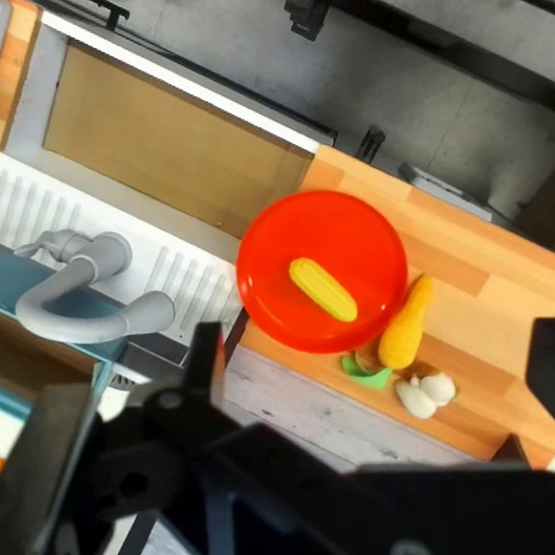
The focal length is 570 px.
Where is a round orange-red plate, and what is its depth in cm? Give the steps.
Position in the image: (321, 219)
Edge pixels: (248, 228), (393, 315)
Span in pixels = √((393 − 248)² + (315 − 228)²) = 169 px
Actual span ≈ 18.7 cm
Depth = focal length × actual span ÷ span in pixels = 570 × 18.7 ÷ 169 = 63.1 cm
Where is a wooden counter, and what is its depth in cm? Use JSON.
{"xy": [506, 340], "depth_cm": 63.4}
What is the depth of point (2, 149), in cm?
70.2
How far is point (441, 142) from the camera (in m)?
1.159
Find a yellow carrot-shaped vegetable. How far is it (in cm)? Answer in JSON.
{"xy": [407, 331], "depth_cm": 61.1}
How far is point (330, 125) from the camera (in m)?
1.187
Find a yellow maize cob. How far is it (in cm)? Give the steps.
Position in the image: (323, 289)
Edge pixels: (291, 261), (356, 318)
Span in pixels = √((356 − 291)² + (318 − 261)²) = 86 px
Actual span ≈ 9.7 cm
Depth = focal length × actual span ÷ span in pixels = 570 × 9.7 ÷ 86 = 64.3 cm
